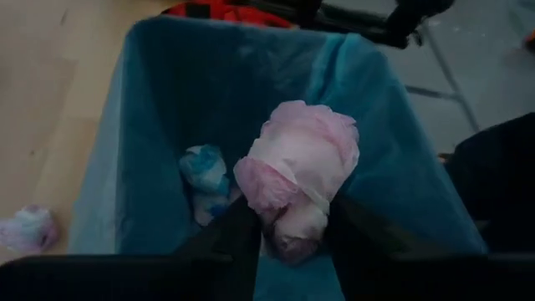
How far are you from the pink paper wad located at (297, 188)? Measure from the fingertips. Round it.
0.02 metres
